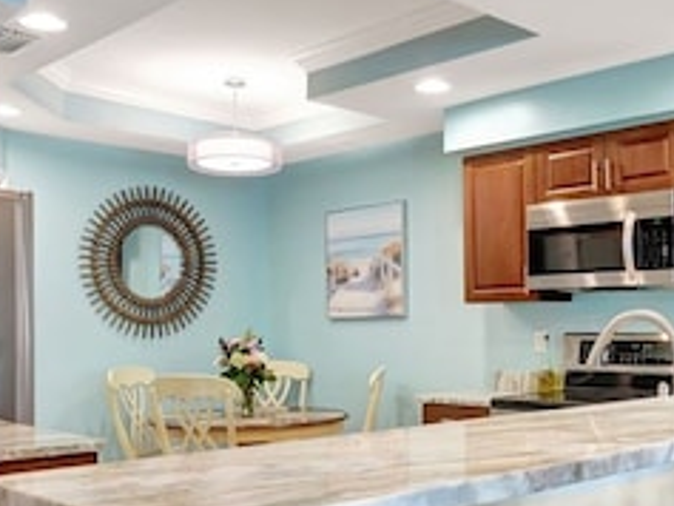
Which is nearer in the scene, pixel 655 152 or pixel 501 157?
pixel 655 152

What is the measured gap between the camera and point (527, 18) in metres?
3.32

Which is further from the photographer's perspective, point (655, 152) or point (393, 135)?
point (393, 135)

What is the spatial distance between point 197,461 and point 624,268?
3.16 meters

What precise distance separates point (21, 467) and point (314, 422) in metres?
2.25

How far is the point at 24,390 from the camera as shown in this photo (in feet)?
16.6

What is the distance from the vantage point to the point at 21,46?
12.1 feet

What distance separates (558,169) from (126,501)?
3.66 meters

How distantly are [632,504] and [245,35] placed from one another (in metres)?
3.18

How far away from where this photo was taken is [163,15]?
404 centimetres

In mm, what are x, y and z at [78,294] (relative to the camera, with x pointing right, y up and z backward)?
(-1539, -267, -5493)

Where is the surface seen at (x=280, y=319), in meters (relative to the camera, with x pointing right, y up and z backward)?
(-0.38, -0.49, -6.30)

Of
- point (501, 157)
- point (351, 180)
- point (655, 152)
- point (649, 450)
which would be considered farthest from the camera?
point (351, 180)

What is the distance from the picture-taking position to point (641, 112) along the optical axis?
3.79 m

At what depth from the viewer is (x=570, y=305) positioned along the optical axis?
180 inches

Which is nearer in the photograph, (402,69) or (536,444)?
(536,444)

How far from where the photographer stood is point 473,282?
15.3 feet

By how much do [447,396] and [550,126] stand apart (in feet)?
4.86

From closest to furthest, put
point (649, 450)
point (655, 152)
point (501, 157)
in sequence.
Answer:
point (649, 450) → point (655, 152) → point (501, 157)

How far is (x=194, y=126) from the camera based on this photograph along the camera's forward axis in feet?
18.1

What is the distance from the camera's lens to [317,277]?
19.8 feet

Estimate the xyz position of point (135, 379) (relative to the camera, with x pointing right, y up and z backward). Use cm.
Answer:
(-116, -75, -524)

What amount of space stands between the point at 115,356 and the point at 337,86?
2308 mm
